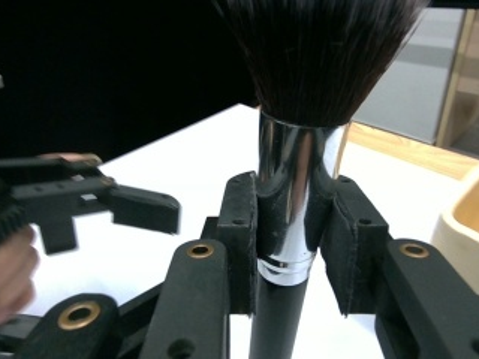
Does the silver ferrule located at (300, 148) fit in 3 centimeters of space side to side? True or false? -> true
